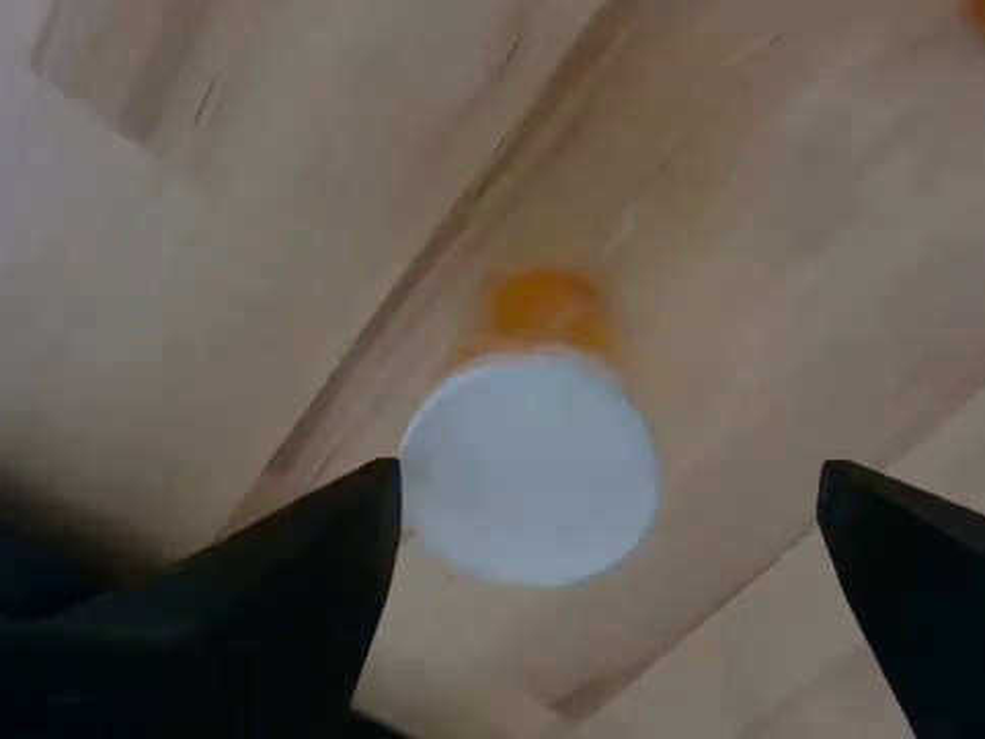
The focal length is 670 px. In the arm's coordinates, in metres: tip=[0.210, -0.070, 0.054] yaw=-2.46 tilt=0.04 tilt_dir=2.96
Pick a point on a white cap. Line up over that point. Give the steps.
White cap: pixel (528, 462)
Spot straight below the gripper: (618, 477)
Error right in the image: about -0.015 m
Error up in the image: about 0.002 m
Image right, in the arm's axes = (cos(yaw), sin(yaw)) = (cos(-2.46), sin(-2.46)) = (-0.777, -0.630)
Image up, in the arm's axes = (-sin(yaw), cos(yaw)) = (0.630, -0.777)
Move = error right * image right + error up * image up = -0.015 * (-0.777, -0.630) + 0.002 * (0.630, -0.777) = (0.013, 0.008) m
Target = tip + move = (0.210, -0.070) + (0.013, 0.008) = (0.223, -0.062) m
Distance to move = sqrt(0.013^2 + 0.008^2) = 0.015 m
Lined up already (within 0.02 m)? 0.015 < 0.02, so yes
